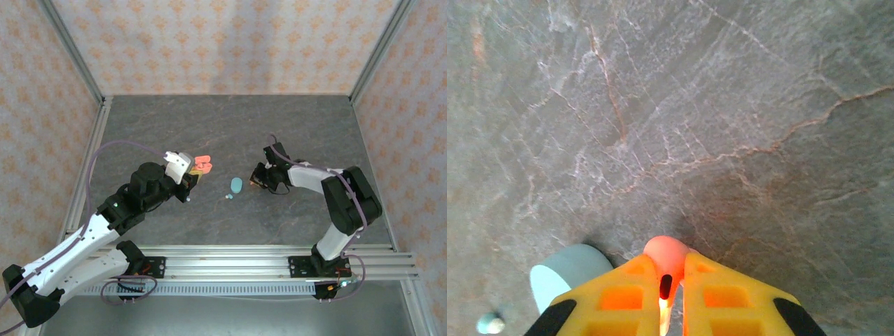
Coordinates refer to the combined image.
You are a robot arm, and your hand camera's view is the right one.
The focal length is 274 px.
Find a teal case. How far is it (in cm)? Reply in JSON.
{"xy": [569, 274], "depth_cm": 11.2}
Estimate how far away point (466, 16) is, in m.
0.136
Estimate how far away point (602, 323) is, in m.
0.058
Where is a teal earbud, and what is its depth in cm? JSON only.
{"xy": [490, 323], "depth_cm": 24.5}
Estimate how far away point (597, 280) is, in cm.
7.3
